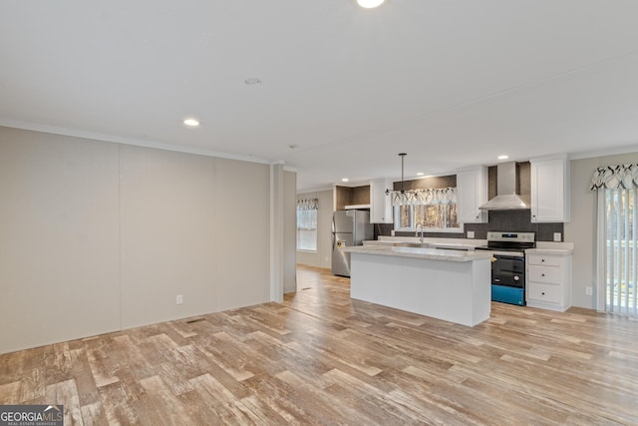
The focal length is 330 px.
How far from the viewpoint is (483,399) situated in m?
2.46

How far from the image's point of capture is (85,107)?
2980 millimetres

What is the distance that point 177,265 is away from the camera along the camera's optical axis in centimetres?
448

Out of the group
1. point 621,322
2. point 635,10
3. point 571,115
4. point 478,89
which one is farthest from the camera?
point 621,322

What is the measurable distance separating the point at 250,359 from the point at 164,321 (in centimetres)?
182

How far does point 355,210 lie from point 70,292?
606cm

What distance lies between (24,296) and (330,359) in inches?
128

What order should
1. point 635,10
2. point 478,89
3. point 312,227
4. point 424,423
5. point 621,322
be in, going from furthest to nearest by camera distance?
1. point 312,227
2. point 621,322
3. point 478,89
4. point 424,423
5. point 635,10

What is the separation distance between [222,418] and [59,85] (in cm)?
274

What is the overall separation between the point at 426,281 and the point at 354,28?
3735 mm

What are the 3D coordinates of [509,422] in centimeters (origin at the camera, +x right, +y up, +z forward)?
(127, -139, 218)

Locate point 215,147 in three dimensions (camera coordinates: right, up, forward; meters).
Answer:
(-1.43, 0.91, 4.55)

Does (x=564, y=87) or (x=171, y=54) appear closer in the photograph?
(x=171, y=54)

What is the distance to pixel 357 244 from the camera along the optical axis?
7.91m

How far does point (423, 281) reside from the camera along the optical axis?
4.70 metres

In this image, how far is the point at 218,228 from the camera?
4879 millimetres

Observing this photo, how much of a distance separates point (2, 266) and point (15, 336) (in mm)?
730

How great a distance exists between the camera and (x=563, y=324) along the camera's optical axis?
421 cm

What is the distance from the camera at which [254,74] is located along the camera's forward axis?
2.34 meters

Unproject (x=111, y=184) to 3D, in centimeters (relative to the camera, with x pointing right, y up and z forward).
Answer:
(-252, 35, 397)

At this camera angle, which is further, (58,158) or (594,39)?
(58,158)

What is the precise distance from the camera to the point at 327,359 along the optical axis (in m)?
3.17

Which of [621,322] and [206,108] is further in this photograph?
[621,322]
